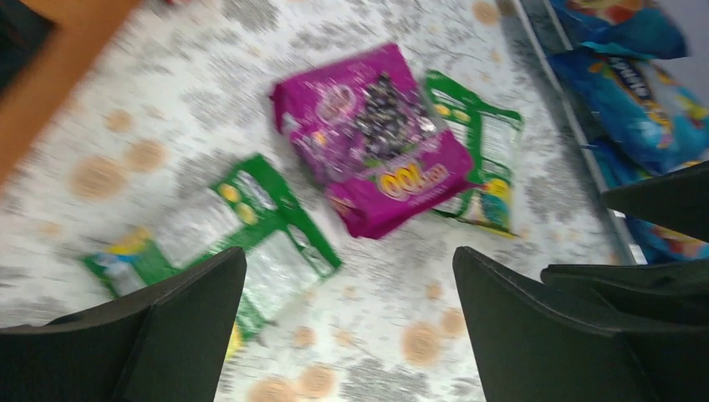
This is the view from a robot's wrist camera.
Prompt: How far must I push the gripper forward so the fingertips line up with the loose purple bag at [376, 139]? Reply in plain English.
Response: Projected onto the approach axis, the distance from the fingertips to the loose purple bag at [376, 139] comes to 17.3 centimetres.

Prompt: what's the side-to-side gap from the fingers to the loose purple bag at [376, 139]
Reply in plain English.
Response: To be in line with the loose purple bag at [376, 139], the fingertips should slide 2.0 centimetres to the right.

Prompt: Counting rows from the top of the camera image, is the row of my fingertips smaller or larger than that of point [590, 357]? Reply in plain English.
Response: The row number is smaller for the fingertips.

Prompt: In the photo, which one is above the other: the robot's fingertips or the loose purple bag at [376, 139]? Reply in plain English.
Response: The loose purple bag at [376, 139] appears above the robot's fingertips in the photo.

